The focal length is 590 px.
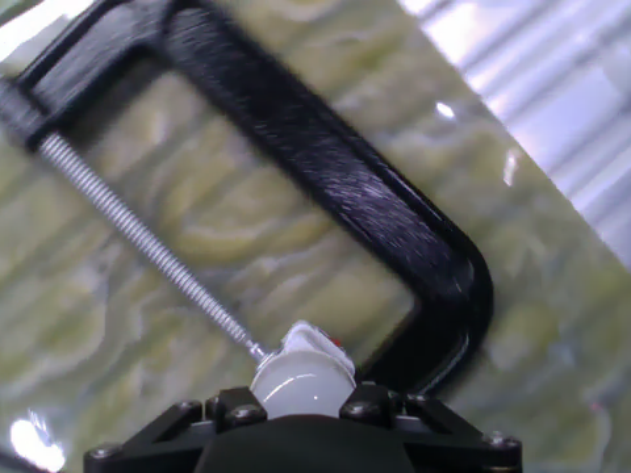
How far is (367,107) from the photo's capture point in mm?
341

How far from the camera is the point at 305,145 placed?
1.081 ft

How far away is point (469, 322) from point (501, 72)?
0.144m

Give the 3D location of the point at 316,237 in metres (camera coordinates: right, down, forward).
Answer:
(0.000, 0.000, 0.340)

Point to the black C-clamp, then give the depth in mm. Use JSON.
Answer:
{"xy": [351, 187], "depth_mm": 329}

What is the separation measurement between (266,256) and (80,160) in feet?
0.388

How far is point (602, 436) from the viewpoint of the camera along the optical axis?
1.106ft

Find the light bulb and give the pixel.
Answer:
(301, 372)

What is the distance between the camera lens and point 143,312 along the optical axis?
34.3 cm

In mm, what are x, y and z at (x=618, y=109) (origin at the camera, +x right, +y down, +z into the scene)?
(172, -72, 340)

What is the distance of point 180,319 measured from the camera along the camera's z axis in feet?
1.124

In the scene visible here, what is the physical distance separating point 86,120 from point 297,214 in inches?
5.21

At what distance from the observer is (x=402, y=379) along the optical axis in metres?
0.330

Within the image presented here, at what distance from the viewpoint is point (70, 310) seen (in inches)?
13.54

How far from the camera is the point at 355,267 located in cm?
34.0

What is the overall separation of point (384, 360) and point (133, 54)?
0.727 feet
